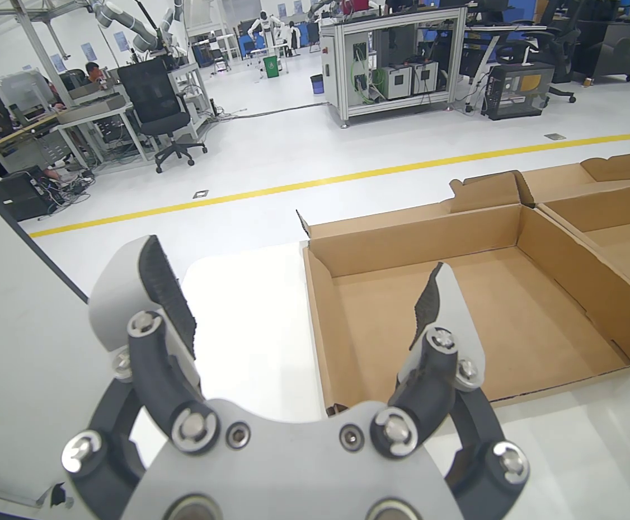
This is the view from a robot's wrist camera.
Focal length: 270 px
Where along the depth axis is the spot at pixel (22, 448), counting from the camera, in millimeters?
342 millimeters.
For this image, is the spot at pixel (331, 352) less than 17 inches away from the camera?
Yes.
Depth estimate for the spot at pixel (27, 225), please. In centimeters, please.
228.6 centimeters.
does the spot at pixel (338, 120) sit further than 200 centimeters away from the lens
Yes.
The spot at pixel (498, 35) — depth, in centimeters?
228.7 centimeters.
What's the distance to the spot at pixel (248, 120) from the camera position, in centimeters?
354.7 centimeters.
